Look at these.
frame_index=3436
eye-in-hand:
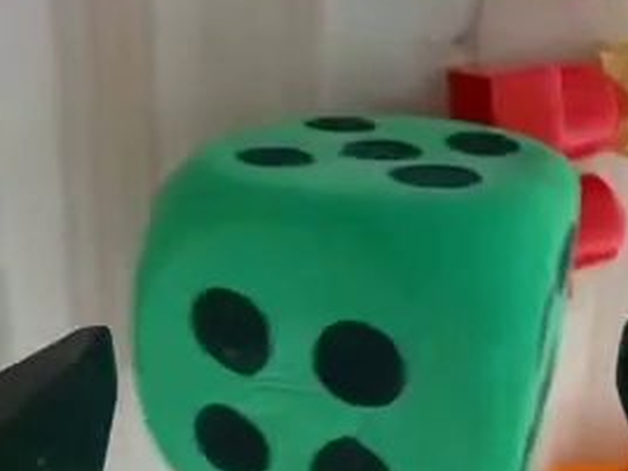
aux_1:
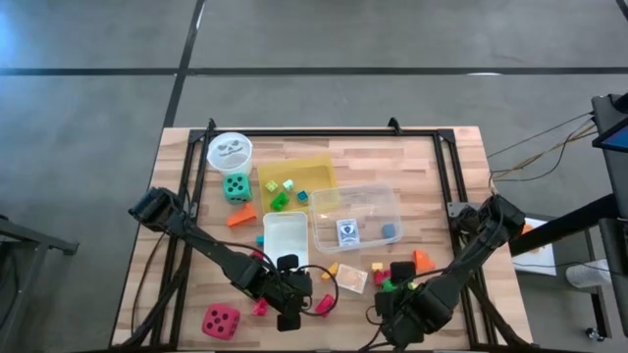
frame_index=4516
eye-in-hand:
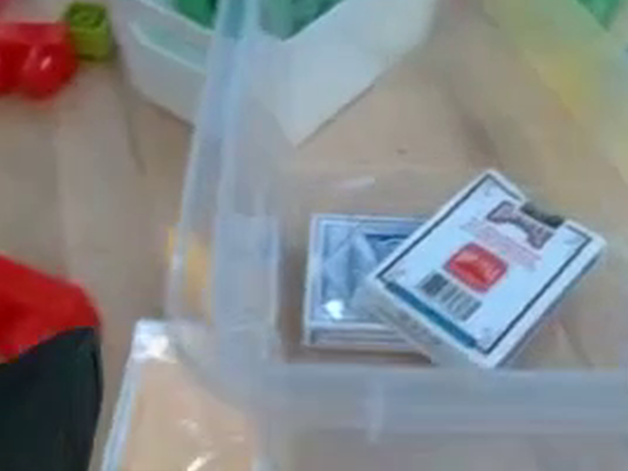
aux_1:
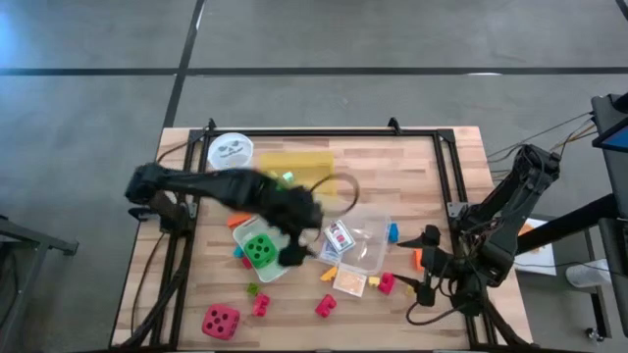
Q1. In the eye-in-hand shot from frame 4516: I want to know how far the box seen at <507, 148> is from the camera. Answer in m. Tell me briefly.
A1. It's roughly 0.440 m from the lens.

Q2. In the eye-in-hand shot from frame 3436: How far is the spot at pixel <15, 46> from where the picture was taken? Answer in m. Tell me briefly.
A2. 0.197 m, roughly.

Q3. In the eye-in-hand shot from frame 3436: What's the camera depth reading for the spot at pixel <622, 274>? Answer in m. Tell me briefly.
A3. Maybe 0.240 m.

